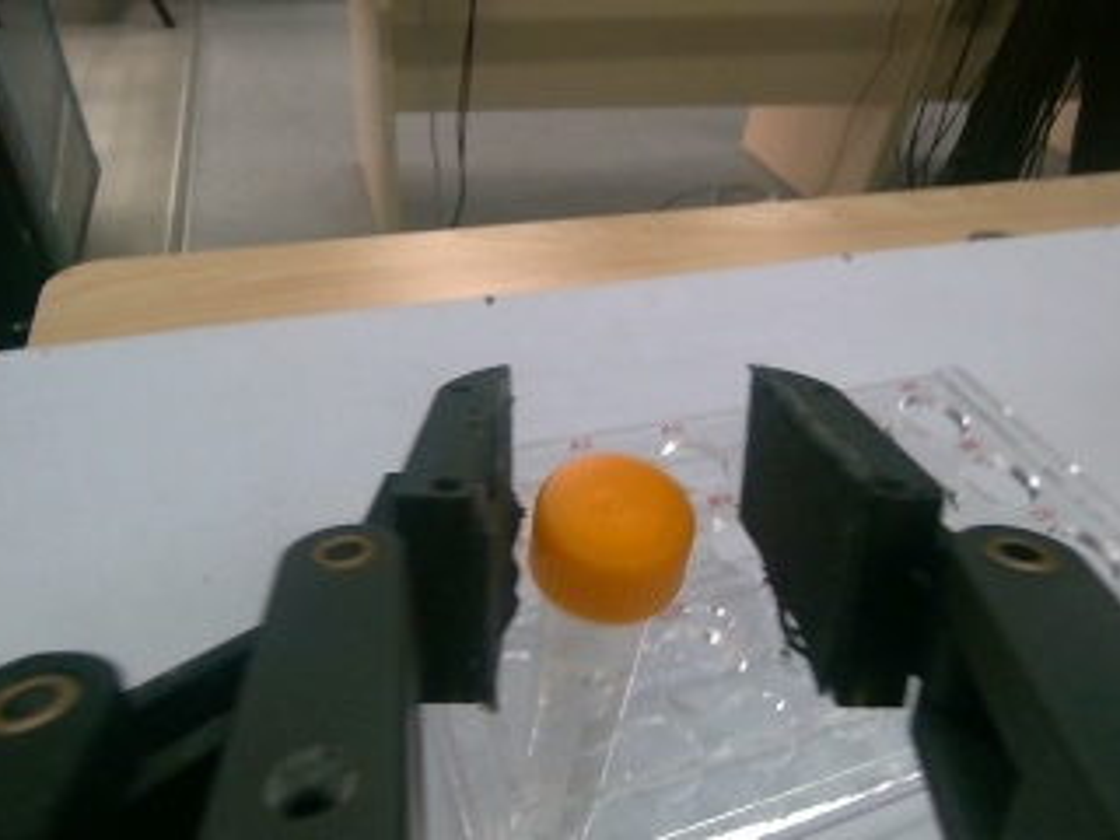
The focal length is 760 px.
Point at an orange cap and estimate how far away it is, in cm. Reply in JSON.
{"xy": [610, 516], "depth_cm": 9.6}
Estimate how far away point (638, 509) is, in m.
0.10
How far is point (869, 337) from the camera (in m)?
0.35
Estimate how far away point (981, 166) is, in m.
1.42
